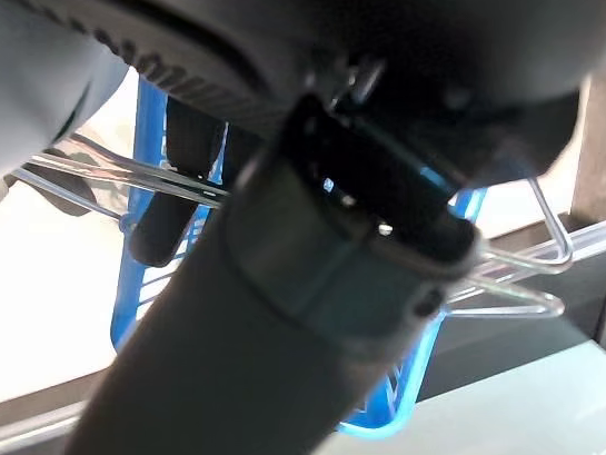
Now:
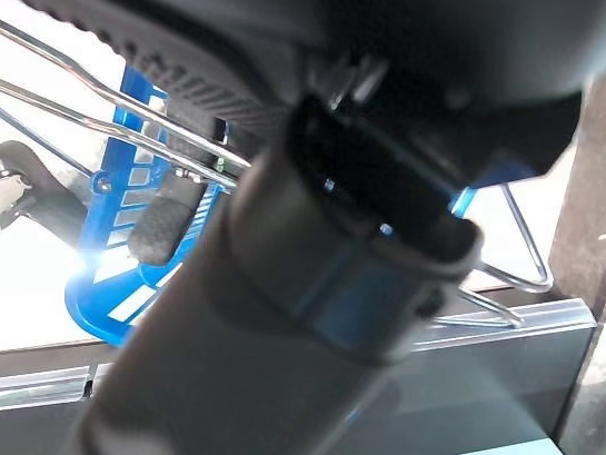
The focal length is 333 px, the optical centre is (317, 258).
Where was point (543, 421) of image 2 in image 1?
[584, 328]
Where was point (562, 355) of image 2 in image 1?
[595, 271]
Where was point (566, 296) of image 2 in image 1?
[594, 220]
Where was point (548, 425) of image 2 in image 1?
[590, 330]
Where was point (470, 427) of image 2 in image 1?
[523, 344]
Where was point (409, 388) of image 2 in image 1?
[470, 323]
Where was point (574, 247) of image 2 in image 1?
[597, 177]
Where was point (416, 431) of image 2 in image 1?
[478, 355]
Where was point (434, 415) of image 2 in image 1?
[492, 340]
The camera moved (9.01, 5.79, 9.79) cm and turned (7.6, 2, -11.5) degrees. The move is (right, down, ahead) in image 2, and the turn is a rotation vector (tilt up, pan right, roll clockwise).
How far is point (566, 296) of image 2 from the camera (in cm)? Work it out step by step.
In image 1: (594, 220)
Lens distortion: small
Corrected for the turn = (594, 220) rotated by (-7.6, -2, 11.5) degrees = (574, 318)
Disparity in y = 318 - 296 = 22 px
Pixels from centre = 318 - 258 = 60 px
Depth = (focal length * move down - pixels from centre * move ahead) / disparity = (333 * 5.79 - 60 * 9.79) / 22 = (1928.07 - 587.4) / 22 = 1340.67 / 22 = 60.9 cm
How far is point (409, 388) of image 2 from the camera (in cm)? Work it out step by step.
In image 1: (470, 323)
Lens distortion: small
Corrected for the turn = (470, 323) rotated by (-7.6, -2, 11.5) degrees = (441, 398)
Disparity in x = 441 - 409 = 32 px
Pixels from centre = 441 - 317 = 124 px
Depth = (focal length * move right - pixels from centre * move ahead) / disparity = (333 * 9.01 - 124 * 9.79) / 32 = (3000.33 - 1213.96) / 32 = 1786.37 / 32 = 55.8 cm
